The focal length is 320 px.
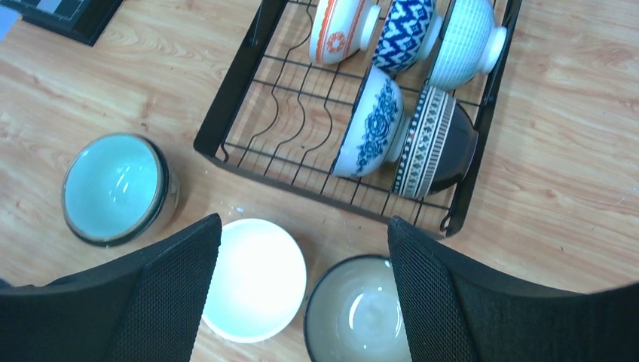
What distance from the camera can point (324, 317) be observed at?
307 mm

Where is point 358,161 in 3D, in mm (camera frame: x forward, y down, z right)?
(297, -16, 38)

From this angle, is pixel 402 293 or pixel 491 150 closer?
pixel 402 293

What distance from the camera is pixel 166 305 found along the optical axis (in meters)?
0.095

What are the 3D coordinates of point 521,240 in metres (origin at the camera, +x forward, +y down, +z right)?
(0.345, 0.066, 0.220)

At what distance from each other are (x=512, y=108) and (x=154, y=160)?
41.6cm

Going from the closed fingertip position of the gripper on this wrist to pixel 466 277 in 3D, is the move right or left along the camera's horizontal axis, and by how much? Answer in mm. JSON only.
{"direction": "right", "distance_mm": 42}

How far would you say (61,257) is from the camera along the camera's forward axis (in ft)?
1.370

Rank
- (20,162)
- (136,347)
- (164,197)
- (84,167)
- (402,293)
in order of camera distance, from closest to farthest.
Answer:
(136,347) < (402,293) < (164,197) < (84,167) < (20,162)

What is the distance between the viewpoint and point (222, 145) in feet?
1.311

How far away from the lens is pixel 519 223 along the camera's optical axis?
0.350 meters

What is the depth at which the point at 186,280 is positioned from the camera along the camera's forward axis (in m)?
0.110

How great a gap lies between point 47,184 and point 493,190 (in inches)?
22.92

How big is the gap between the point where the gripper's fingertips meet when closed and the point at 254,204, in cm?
26.0

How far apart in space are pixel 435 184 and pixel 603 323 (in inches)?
10.22

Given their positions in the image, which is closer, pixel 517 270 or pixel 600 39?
pixel 517 270

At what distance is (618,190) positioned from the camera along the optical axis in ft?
1.129

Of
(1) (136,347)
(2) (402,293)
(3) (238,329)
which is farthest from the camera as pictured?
(3) (238,329)

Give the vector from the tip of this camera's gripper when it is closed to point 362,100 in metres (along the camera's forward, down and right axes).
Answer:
(0.129, -0.087, 0.046)

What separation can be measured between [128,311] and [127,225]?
312 mm

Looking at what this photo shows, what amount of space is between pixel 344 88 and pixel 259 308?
0.924ft

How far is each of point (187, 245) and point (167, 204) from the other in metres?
0.274

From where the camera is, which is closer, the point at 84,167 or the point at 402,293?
the point at 402,293

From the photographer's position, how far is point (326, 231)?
14.87 inches

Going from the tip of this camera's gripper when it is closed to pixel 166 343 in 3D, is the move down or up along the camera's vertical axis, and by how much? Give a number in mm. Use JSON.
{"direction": "down", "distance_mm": 29}

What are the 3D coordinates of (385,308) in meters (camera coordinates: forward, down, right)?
(0.321, 0.128, 0.068)

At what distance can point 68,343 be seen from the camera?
0.060 metres
